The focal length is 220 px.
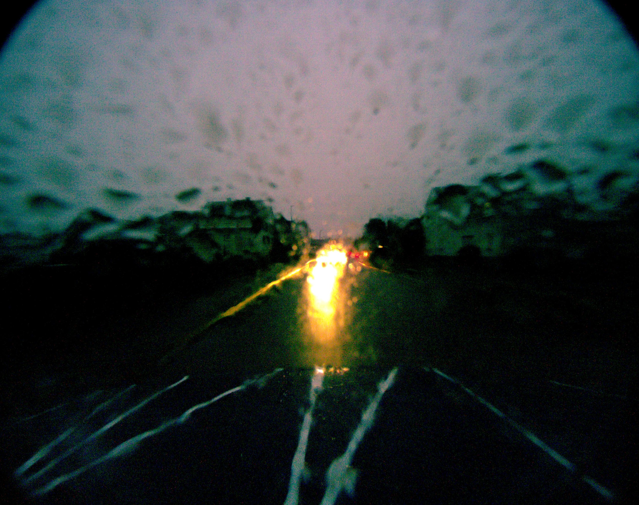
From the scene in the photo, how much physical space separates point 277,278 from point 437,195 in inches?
904

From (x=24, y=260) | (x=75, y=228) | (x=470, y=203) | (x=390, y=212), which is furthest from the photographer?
(x=390, y=212)

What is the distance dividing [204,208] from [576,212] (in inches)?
1698

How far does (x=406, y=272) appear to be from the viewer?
661 inches

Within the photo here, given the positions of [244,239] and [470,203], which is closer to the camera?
[470,203]

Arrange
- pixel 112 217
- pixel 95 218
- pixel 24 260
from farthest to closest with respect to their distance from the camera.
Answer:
pixel 112 217 → pixel 95 218 → pixel 24 260

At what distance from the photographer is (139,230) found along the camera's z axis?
43.4 m

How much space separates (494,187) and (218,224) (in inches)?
1316

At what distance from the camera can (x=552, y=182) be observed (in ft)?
55.3

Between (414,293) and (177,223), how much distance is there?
127 ft

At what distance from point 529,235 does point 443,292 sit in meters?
14.0

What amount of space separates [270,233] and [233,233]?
6.43 metres

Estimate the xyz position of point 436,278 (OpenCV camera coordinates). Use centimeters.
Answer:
(713, 146, 1380)

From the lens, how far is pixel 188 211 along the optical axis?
37901mm

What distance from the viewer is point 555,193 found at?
1739 cm

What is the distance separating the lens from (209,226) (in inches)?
1316

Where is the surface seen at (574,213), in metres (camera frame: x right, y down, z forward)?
(19.01, -3.09, 16.83)

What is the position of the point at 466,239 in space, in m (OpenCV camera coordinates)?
(14.53, -1.59, 22.37)

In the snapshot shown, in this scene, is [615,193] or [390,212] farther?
[390,212]

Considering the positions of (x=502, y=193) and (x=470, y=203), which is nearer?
(x=502, y=193)

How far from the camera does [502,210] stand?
57.2 feet

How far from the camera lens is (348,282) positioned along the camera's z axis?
12090mm

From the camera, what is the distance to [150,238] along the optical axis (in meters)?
44.2
